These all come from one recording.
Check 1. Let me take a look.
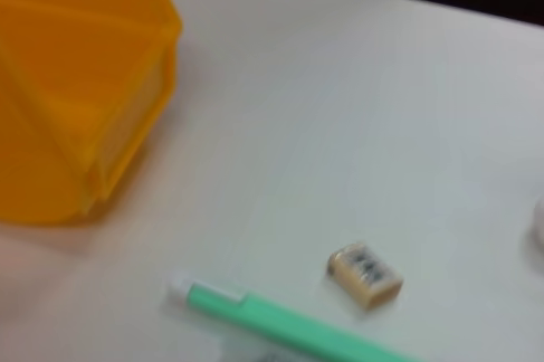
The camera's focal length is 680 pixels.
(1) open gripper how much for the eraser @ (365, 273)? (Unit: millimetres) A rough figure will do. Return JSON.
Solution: {"value_mm": 23}
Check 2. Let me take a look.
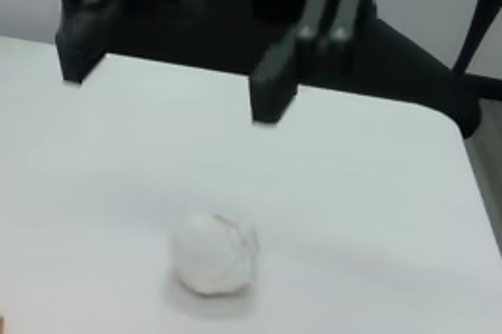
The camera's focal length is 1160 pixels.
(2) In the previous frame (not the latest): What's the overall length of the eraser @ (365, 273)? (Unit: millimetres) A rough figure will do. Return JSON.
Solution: {"value_mm": 35}
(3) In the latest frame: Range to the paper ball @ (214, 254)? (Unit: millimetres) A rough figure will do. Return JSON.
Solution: {"value_mm": 515}
